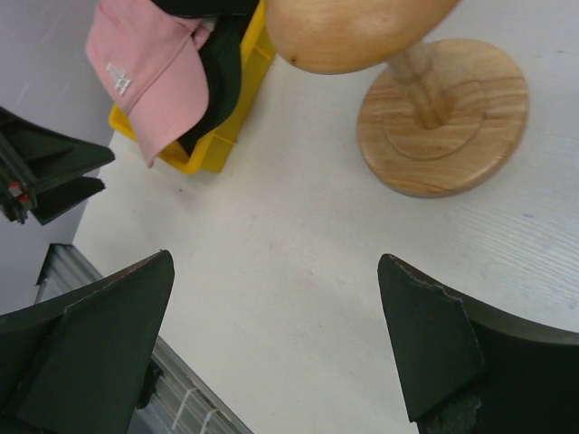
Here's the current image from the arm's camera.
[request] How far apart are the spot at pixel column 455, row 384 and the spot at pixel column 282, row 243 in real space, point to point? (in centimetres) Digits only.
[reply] 35.3
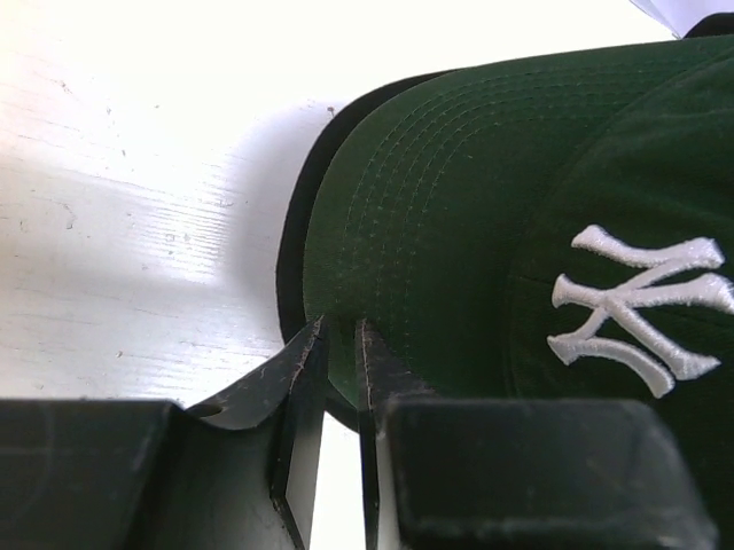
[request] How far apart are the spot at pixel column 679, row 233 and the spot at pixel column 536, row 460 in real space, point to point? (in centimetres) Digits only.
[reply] 11.1
